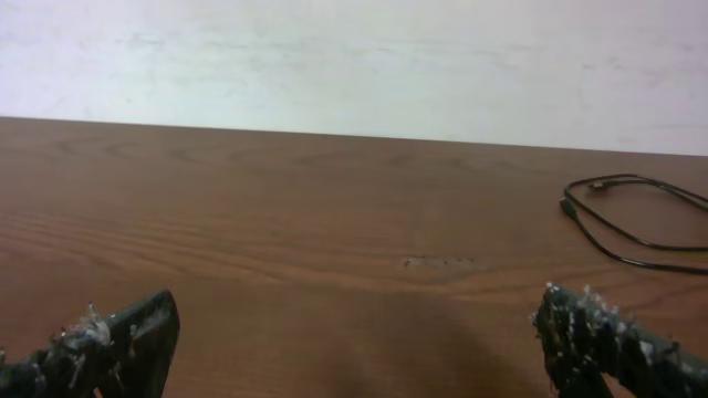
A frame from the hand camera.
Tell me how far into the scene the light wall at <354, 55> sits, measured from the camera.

55.2 cm.

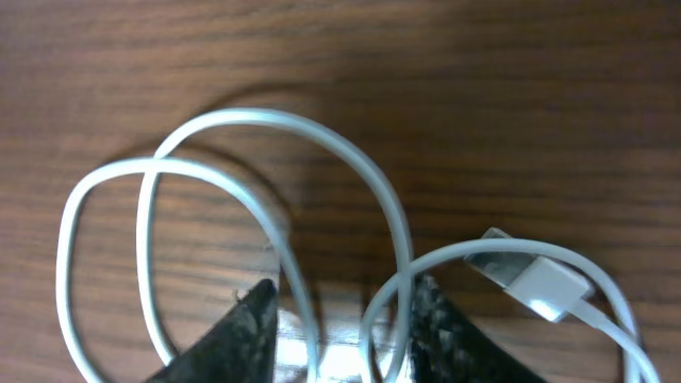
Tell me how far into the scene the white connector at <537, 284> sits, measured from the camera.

8.9 cm.

